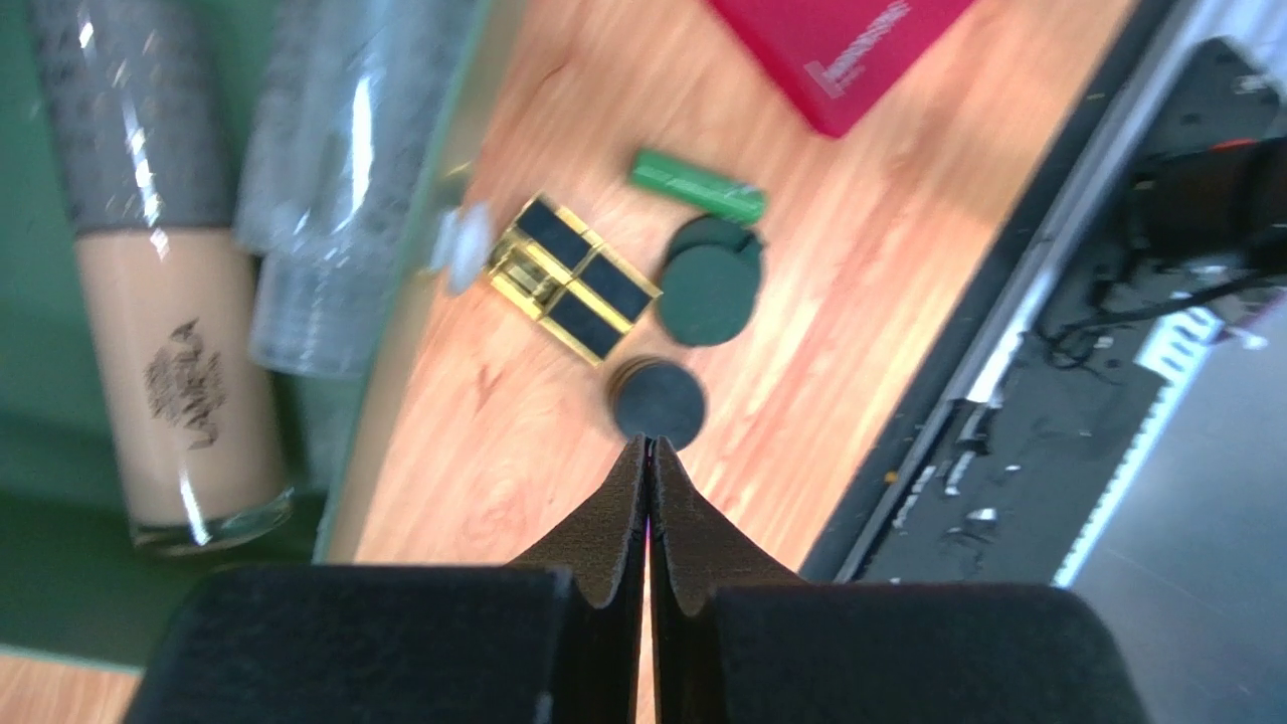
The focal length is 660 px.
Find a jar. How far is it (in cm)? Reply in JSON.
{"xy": [658, 404], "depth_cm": 31.0}
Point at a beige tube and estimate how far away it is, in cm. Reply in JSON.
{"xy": [173, 333], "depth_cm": 14.2}
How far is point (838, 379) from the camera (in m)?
0.361
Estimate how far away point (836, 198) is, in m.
0.347
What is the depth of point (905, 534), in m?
0.379
